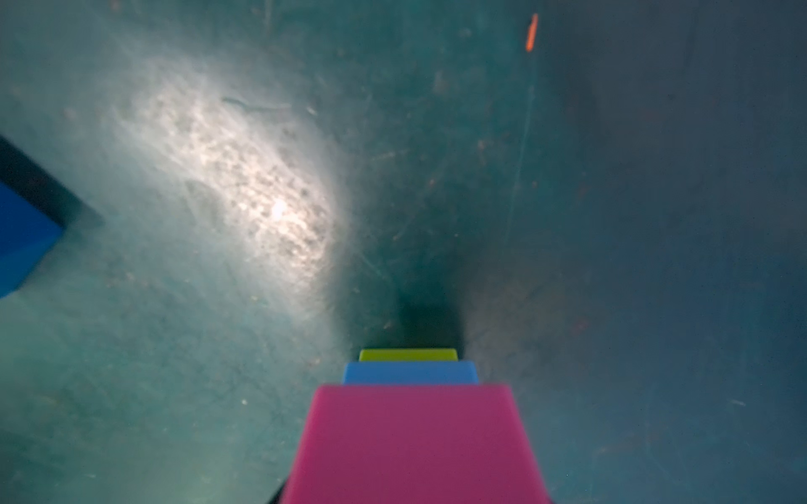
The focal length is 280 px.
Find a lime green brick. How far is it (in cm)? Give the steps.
Position in the image: (371, 354)
Endpoints: (359, 355), (457, 354)
Size in the image = √((457 − 359)² + (355 − 354)²) = 98 px
Physical size ≈ 3.0 cm
Depth = focal length × physical size / size in the image = 280 × 3.0 / 98 = 8.6 cm
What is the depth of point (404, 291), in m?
0.09
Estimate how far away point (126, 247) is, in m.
0.08
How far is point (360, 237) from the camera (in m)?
0.08
